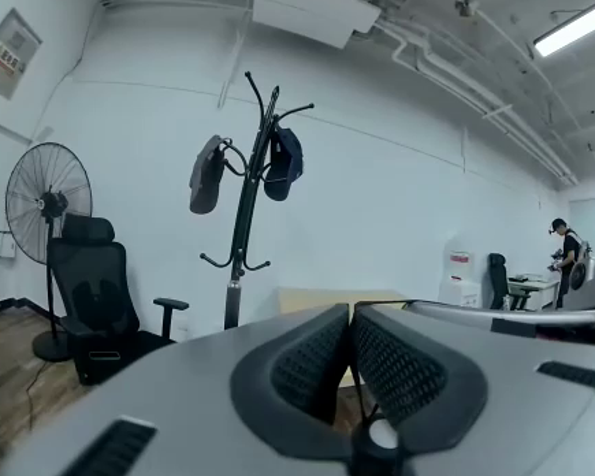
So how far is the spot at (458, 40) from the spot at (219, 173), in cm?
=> About 307 centimetres.
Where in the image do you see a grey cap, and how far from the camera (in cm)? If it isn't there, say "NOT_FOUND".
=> (205, 174), 83 centimetres
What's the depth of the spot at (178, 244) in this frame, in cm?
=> About 158 centimetres.
